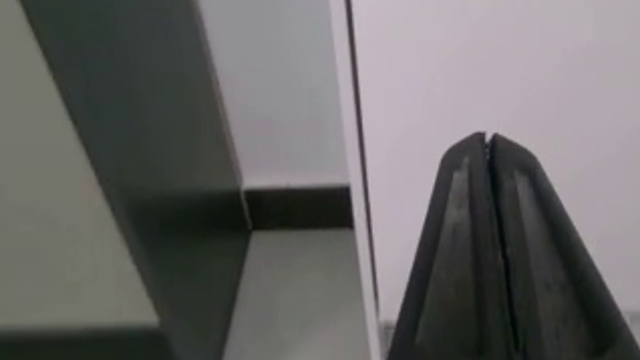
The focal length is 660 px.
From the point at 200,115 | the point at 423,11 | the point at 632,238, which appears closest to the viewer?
the point at 423,11

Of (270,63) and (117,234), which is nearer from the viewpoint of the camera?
(117,234)

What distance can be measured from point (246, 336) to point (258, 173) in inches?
7.51

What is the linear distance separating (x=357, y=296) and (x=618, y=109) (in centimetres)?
41.9

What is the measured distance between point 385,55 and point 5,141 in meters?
0.257

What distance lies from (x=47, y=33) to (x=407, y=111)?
21.7 centimetres

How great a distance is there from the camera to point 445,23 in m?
0.374

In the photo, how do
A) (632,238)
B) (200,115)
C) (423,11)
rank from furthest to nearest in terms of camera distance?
(200,115), (632,238), (423,11)

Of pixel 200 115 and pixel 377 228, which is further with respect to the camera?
pixel 200 115

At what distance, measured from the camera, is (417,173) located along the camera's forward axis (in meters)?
0.449

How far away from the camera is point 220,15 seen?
0.673 metres

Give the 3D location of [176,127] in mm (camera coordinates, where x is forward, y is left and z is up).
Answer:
(608, 123, 46)

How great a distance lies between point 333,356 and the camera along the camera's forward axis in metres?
0.688

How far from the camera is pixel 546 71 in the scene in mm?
387

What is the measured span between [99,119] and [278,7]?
0.252m

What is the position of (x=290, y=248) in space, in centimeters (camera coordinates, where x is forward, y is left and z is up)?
(82.5, 3.2, -8.5)

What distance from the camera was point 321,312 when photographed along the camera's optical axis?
2.417ft

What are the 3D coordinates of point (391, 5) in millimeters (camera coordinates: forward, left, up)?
(371, -42, 99)

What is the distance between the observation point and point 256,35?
683 millimetres

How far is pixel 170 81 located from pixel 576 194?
359mm

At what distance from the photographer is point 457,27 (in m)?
0.375

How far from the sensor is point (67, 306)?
57.5 centimetres
